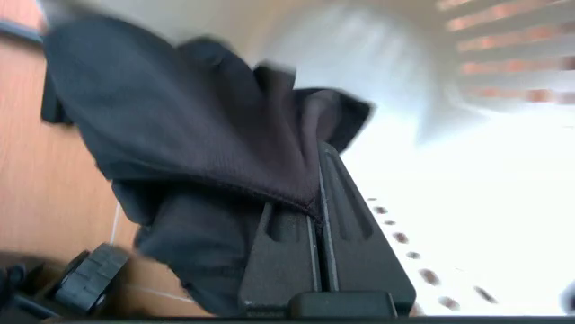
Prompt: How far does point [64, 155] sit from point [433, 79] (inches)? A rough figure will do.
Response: 25 inches.

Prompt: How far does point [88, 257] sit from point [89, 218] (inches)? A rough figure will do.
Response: 4 inches.

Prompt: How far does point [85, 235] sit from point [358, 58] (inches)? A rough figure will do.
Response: 23 inches.

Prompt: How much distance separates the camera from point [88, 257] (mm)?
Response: 464 millimeters.

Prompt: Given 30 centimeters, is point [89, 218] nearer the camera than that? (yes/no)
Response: No.

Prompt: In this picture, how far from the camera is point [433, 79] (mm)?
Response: 449 millimeters.

